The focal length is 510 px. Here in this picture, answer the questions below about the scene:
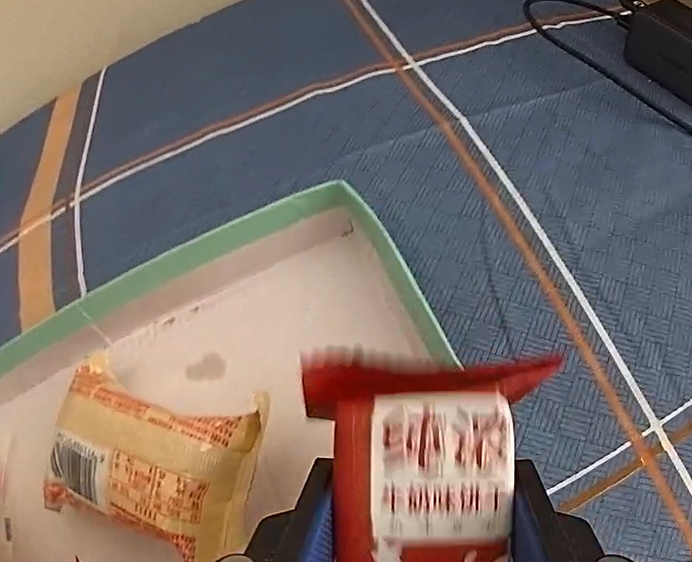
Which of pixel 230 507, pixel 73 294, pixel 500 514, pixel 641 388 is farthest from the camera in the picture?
pixel 73 294

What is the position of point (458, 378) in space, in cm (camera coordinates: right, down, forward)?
(2.4, 2.1, 10.7)

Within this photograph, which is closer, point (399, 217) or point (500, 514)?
point (500, 514)

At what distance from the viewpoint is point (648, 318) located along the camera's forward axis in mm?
169

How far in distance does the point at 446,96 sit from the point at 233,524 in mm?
219

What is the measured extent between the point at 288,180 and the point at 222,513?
15.3 cm

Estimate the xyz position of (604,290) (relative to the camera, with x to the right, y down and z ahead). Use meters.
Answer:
(0.099, 0.002, 0.179)

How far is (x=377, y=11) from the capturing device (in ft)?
1.01

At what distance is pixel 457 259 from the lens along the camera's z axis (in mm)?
198

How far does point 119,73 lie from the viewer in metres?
0.34

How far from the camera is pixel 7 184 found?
30.8 cm

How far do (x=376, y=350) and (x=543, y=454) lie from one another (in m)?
0.07

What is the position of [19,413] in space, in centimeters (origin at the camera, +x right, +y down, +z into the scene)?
(-16.1, 5.7, 20.4)

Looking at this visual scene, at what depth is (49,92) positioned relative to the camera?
0.37 metres

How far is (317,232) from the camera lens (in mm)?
207

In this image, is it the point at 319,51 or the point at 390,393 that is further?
the point at 319,51

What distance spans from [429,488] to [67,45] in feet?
1.44

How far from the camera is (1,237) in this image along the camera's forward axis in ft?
0.90

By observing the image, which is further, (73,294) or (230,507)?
(73,294)

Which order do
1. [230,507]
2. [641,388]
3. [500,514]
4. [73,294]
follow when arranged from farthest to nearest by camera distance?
[73,294], [641,388], [230,507], [500,514]

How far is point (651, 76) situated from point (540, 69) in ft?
0.22

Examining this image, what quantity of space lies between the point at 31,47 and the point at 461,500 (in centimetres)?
45.6

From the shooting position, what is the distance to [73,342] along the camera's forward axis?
0.20 metres
